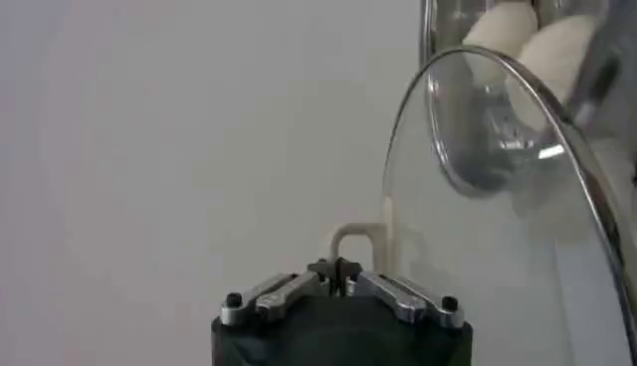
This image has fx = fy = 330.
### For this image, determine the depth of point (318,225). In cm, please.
51.3

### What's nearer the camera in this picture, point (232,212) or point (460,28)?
point (460,28)

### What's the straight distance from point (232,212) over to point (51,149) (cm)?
32.9

